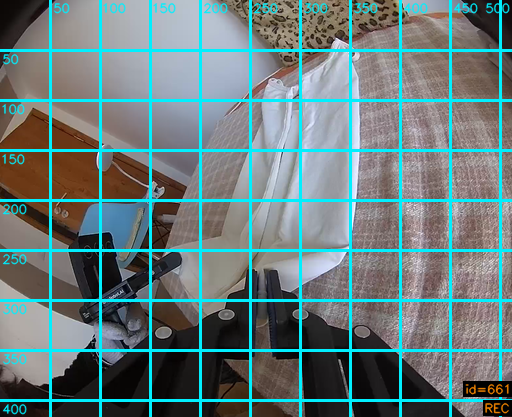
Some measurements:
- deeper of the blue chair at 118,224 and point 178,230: The blue chair at 118,224
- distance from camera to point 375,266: 4.7 in
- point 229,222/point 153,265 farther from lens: Point 229,222
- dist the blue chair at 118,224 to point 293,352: 48.9 in
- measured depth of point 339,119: 7.8 in
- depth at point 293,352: 2.4 in
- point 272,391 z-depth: 4.8 in
